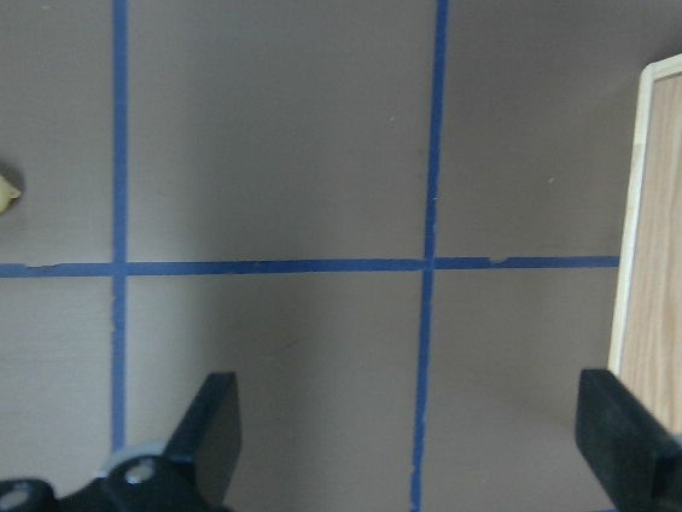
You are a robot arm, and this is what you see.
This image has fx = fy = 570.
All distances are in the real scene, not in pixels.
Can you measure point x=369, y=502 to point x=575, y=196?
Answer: ~31.2 cm
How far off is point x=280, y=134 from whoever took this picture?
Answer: ~43.2 cm
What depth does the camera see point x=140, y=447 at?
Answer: ~43.9 cm
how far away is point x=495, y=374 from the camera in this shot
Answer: ~47.9 cm
